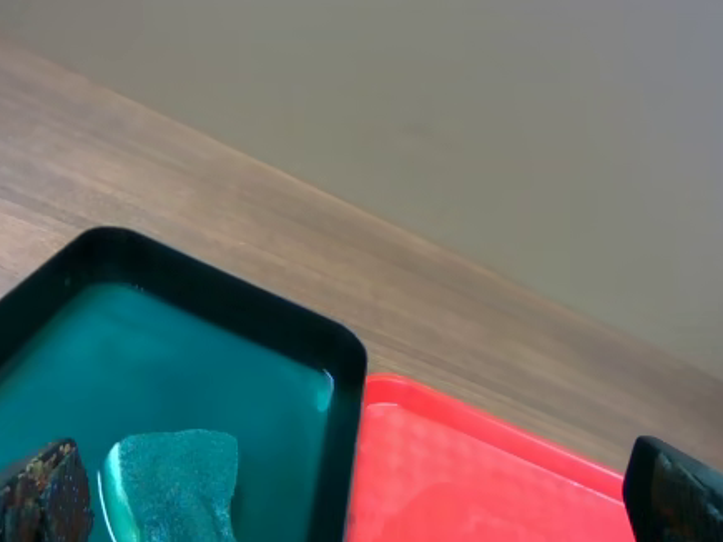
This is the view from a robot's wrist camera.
Identify whether the sponge is left or right of the gripper in the image. -> Going by the photo, left.
Would the gripper still be short of the sponge after advancing 20 centimetres in the direction it points? -> nope
Does the glossy dark green tray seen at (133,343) lie on the left-hand or right-hand side of the gripper? -> Left, no doubt.
Question for the scene: gripper goes 50 centimetres ahead in its facing direction — is the glossy dark green tray still beyond it? -> nope
